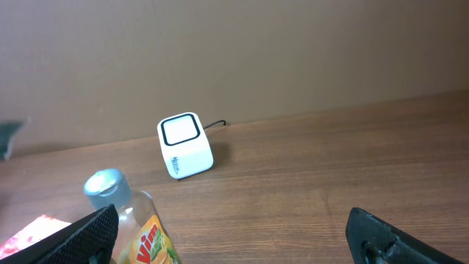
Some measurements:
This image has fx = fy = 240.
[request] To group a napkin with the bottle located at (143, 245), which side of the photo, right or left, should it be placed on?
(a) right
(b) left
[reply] b
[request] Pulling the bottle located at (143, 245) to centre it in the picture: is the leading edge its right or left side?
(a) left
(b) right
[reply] b
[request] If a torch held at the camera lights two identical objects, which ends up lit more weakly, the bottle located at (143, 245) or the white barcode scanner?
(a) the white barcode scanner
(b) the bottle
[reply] a
